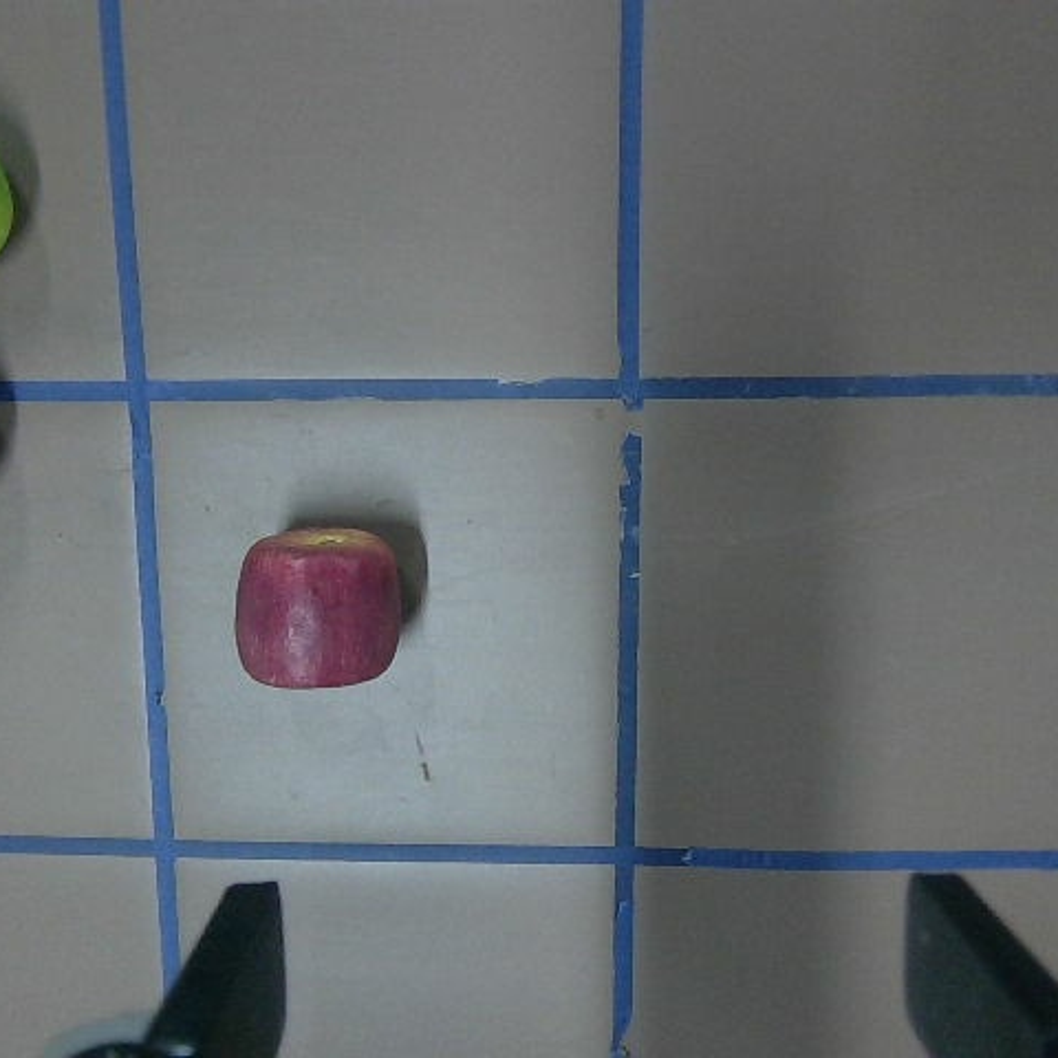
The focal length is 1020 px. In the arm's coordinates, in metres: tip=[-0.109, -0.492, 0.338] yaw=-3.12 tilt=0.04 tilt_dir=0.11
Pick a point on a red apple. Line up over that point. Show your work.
Red apple: pixel (318, 589)
Where the gripper would land: (568, 567)
Offset right in the image ≈ -0.108 m
Offset up in the image ≈ 0.002 m
Image right, in the arm's axes = (cos(yaw), sin(yaw)) = (cos(-3.12), sin(-3.12)) = (-1.000, -0.022)
Image up, in the arm's axes = (-sin(yaw), cos(yaw)) = (0.022, -1.000)
Move = offset right * image right + offset up * image up = -0.108 * (-1.000, -0.022) + 0.002 * (0.022, -1.000) = (0.108, 0.000) m
Goal = tip + move = (-0.109, -0.492) + (0.108, 0.000) = (-0.001, -0.492) m
Distance to move = sqrt(0.108^2 + 0.000^2) = 0.108 m
Lined up before the move (within 0.02 m)? 0.108 >= 0.02, so no
